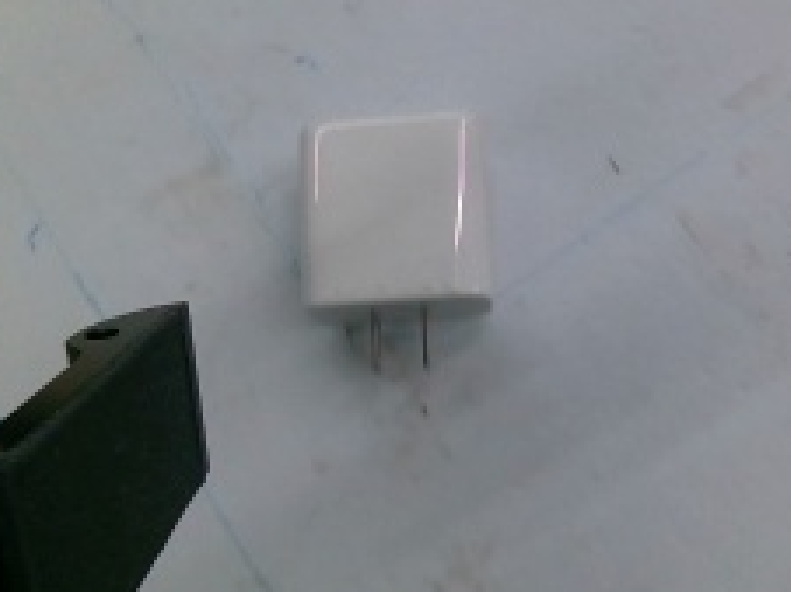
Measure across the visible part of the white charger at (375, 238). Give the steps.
Actual span ≈ 4.4 cm
Edges: (302, 238), (488, 238)
Span in the image = 488 − 302 = 186 px
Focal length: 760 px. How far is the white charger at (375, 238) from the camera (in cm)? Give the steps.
Distance from the camera = focal length × actual span ÷ span in the image = 760 × 4.4 ÷ 186 = 18.0 cm
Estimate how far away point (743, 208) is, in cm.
20.9
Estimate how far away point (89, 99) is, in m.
0.223
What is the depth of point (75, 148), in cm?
21.9
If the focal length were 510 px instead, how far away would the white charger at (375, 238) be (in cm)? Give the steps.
Distance from the camera = focal length × actual span ÷ span in the image = 510 × 4.4 ÷ 186 = 12.1 cm
